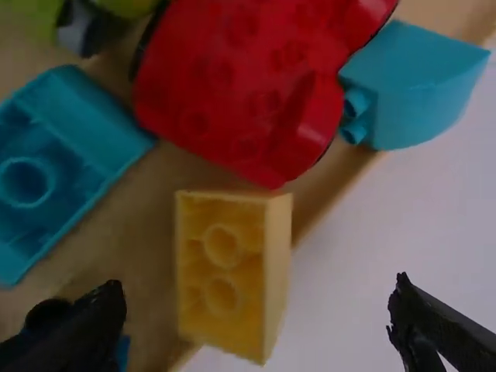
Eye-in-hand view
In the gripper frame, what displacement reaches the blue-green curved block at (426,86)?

right by 2.0 inches; up by 2.4 inches; forward by 0.9 inches

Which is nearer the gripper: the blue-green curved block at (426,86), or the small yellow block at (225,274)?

small yellow block

